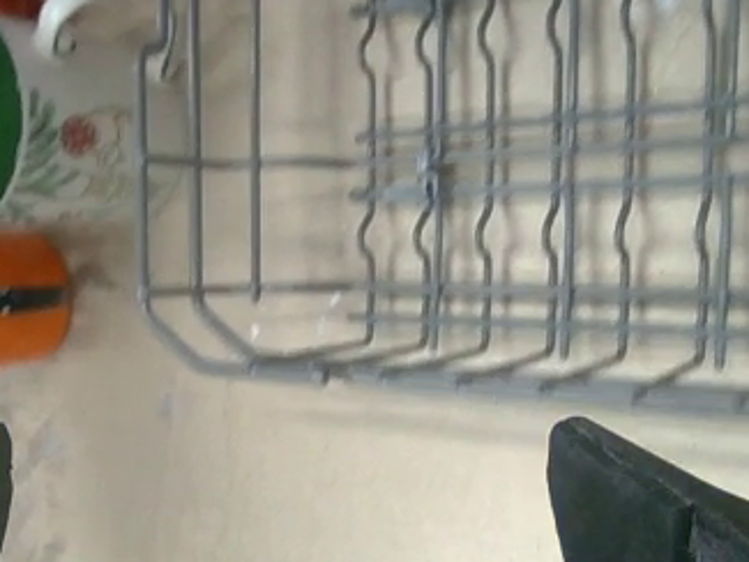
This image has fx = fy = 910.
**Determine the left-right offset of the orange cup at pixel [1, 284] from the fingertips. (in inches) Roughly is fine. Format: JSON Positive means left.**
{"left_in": 6}

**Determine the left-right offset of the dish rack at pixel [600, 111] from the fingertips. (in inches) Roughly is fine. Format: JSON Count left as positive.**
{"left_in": -5}

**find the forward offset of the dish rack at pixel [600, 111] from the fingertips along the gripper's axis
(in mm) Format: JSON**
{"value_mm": 212}

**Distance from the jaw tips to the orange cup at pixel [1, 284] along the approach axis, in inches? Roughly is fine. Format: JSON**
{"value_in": 11}

